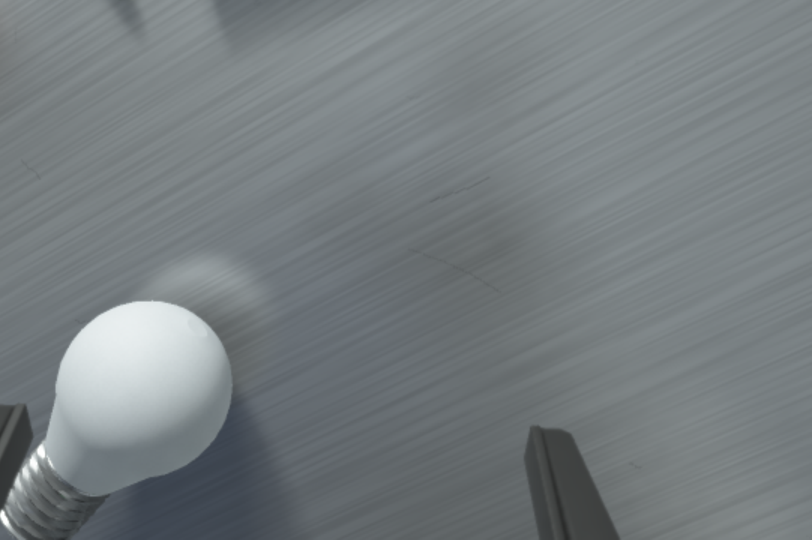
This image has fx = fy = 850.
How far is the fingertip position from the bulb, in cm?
Distance from the fingertips to the bulb: 10.1 cm.
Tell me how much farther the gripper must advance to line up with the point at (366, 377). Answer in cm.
The along-axis distance from the fingertips to the point at (366, 377) works out to 9.6 cm.
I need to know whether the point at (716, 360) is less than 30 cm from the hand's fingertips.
Yes.
